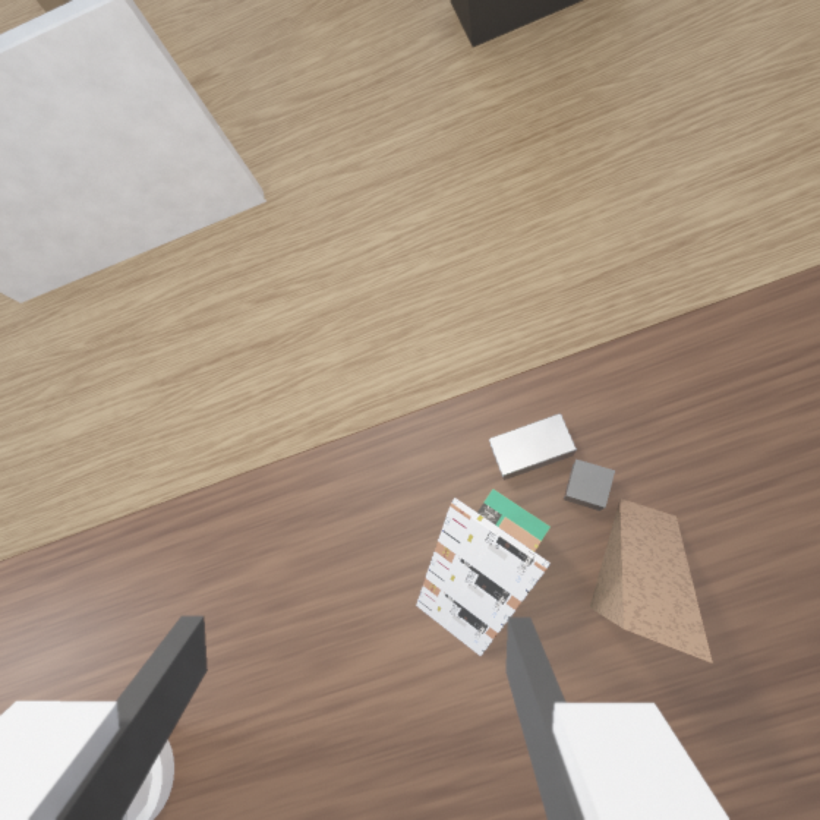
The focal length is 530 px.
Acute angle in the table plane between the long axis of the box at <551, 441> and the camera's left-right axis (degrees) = 18°
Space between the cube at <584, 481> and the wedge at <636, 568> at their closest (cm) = 1.3 cm
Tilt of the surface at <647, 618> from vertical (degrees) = 32°
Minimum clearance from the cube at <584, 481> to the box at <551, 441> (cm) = 0.8 cm
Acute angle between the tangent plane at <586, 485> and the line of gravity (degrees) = 90°
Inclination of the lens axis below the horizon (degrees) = 70°
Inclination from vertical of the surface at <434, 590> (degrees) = 30°
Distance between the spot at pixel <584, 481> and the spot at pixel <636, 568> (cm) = 9.4 cm
